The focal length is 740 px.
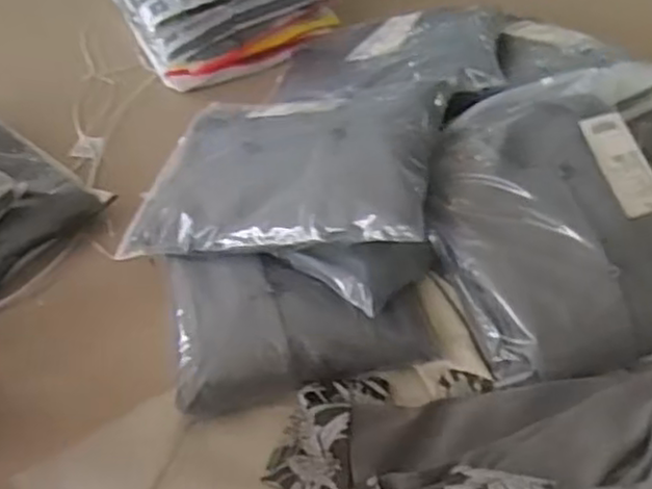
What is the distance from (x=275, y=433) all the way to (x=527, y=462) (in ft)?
0.824

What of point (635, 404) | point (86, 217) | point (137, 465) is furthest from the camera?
point (86, 217)

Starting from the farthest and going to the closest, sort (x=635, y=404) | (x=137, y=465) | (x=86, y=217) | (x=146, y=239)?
1. (x=86, y=217)
2. (x=146, y=239)
3. (x=137, y=465)
4. (x=635, y=404)

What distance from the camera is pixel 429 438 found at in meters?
0.693

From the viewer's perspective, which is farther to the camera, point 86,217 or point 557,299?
point 86,217

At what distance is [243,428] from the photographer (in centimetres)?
75.2

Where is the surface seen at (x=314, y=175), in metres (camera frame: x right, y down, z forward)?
(-0.012, -0.075, 0.805)

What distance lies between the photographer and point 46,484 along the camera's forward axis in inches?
28.43

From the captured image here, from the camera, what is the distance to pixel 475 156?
0.827 m

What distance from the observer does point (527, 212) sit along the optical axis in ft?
2.515

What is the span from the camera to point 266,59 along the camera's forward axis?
118.7 cm

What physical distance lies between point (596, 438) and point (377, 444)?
195mm

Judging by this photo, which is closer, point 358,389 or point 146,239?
point 358,389

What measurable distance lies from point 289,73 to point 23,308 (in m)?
0.537

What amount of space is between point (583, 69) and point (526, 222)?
0.256m

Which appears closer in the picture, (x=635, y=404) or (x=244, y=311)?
(x=635, y=404)

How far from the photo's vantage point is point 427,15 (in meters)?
1.139

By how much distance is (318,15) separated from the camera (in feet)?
3.975

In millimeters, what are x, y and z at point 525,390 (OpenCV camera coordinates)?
(192, 140, 707)

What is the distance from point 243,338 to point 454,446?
238mm

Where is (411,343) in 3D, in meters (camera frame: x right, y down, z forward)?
(0.089, 0.103, 0.767)

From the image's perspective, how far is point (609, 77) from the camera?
906mm

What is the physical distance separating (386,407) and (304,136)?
1.074ft
